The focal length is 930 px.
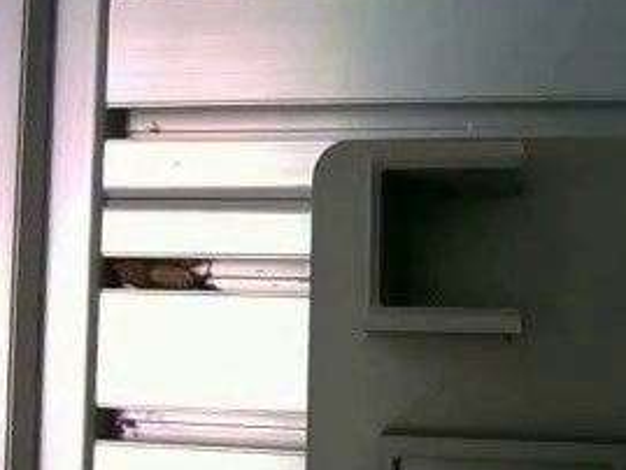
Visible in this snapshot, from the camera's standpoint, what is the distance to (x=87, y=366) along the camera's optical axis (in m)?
0.242

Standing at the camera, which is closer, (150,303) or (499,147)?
(499,147)

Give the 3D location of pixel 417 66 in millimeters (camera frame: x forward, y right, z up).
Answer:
(238, 26, 43)

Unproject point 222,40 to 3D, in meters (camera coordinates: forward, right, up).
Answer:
(0.247, -0.024, 0.051)

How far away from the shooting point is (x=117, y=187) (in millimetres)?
247

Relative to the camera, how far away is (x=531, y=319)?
0.219m

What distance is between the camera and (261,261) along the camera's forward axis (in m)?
0.240

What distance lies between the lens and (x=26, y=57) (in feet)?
0.821

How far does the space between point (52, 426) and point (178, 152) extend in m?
0.081

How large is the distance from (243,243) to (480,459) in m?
0.081

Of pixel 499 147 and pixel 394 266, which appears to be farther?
pixel 394 266

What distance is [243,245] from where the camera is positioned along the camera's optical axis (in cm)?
24.1

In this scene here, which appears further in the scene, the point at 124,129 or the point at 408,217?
the point at 124,129

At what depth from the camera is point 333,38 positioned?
0.795ft

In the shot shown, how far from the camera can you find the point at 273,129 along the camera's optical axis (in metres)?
0.243

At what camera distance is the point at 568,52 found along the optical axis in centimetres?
23.3

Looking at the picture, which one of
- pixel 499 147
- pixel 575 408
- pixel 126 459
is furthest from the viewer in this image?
pixel 126 459

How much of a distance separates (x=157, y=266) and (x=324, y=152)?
0.055 meters

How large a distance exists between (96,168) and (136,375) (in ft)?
0.185

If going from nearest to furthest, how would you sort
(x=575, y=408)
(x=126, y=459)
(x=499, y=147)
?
(x=499, y=147) → (x=575, y=408) → (x=126, y=459)

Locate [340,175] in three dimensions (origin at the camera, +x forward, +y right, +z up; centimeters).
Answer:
(22.9, 0.7, 1.4)

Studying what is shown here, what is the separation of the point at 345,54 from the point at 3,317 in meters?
0.114
